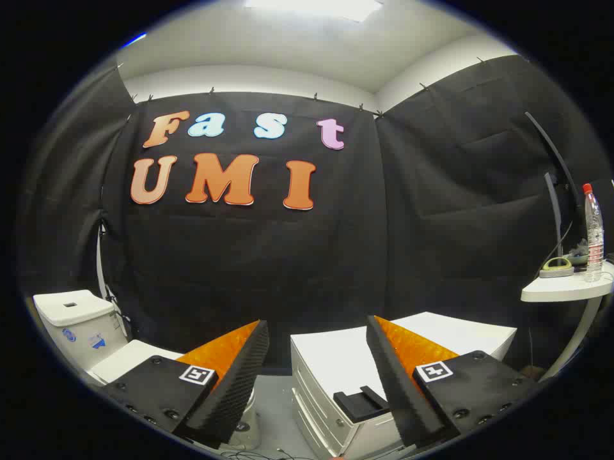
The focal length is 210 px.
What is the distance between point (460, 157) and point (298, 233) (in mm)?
1064

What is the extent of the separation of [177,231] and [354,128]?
4.833ft

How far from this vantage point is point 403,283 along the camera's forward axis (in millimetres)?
1189

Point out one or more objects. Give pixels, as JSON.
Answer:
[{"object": "ceiling panel", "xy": [313, 7]}]

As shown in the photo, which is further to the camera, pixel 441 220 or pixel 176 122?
pixel 176 122

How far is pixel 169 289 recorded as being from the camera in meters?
1.043

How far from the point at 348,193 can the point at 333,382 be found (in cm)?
119.2

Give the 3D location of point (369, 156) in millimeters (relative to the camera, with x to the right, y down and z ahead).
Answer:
(442, -617, 1384)

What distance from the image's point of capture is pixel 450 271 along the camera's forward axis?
0.909m

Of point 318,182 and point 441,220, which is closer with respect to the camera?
point 441,220

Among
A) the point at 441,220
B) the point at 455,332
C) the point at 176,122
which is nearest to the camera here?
the point at 455,332

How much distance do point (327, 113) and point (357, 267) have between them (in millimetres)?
1318

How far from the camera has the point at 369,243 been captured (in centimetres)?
129.6

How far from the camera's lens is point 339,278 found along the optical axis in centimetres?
124.3

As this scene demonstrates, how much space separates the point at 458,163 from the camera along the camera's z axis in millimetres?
865

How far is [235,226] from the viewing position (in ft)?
3.714

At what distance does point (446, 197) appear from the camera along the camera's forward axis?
95.8 centimetres

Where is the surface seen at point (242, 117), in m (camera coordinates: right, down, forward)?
(-0.464, -0.908, 1.221)
